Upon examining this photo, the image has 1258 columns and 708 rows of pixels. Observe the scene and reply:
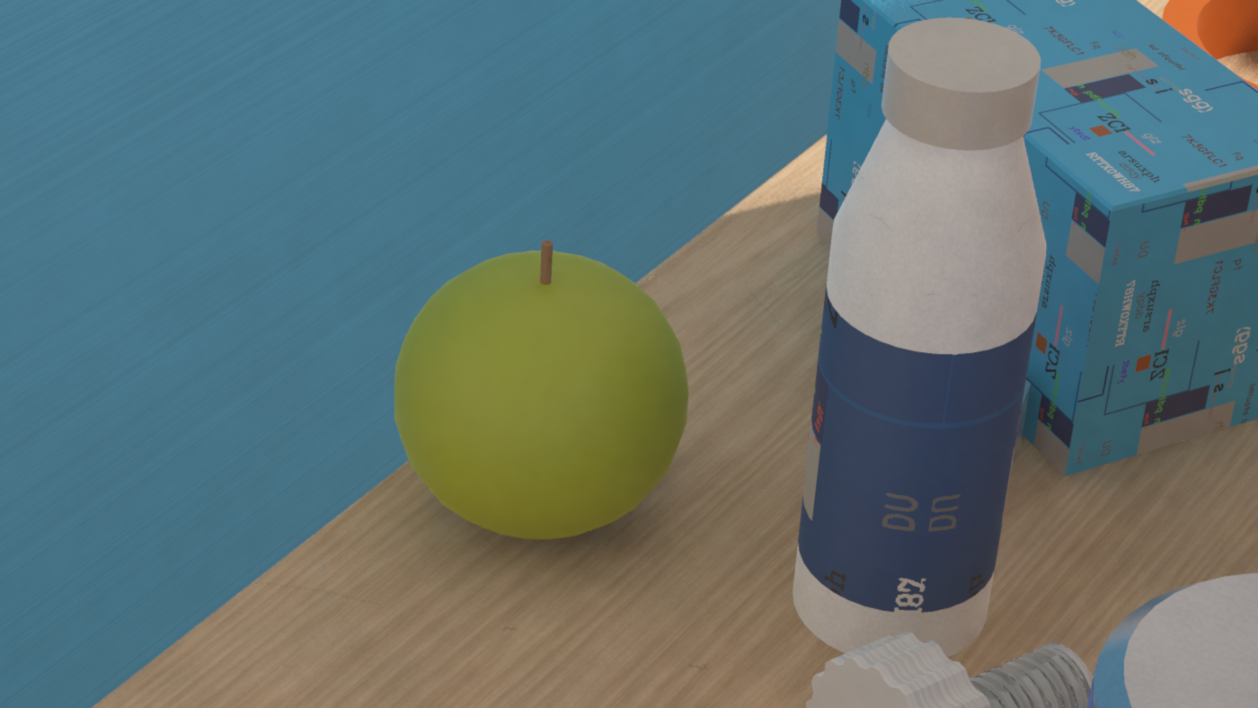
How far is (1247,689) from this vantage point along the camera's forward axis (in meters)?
0.42

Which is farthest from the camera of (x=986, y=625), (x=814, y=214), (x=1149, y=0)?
(x=1149, y=0)

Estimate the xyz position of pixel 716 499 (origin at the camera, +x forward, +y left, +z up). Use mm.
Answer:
(651, -21, -34)

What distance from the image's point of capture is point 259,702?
1.923 feet

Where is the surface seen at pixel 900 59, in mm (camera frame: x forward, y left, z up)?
(540, -53, 57)

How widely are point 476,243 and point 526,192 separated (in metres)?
0.04

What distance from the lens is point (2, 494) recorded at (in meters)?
1.07

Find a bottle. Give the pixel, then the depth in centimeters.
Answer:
(925, 347), 55.7 centimeters

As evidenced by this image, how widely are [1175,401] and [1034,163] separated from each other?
0.235 ft

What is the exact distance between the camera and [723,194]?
1.52 metres

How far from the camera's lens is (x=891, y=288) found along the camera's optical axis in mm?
553

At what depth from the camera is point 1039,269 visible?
560mm

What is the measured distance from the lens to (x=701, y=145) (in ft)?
4.83

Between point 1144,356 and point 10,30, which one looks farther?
point 10,30

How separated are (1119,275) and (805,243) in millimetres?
129

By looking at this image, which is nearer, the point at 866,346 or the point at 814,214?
the point at 866,346

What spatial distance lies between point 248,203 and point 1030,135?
55.5 cm

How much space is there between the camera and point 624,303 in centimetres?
61.3
